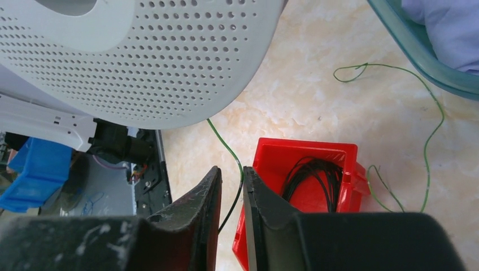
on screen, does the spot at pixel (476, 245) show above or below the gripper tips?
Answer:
below
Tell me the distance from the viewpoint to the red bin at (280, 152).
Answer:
305 mm
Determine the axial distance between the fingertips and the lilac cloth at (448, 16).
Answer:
174 mm
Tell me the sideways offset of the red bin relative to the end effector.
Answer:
55 mm to the right
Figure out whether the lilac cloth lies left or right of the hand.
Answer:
right
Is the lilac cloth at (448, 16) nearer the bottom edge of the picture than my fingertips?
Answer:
no
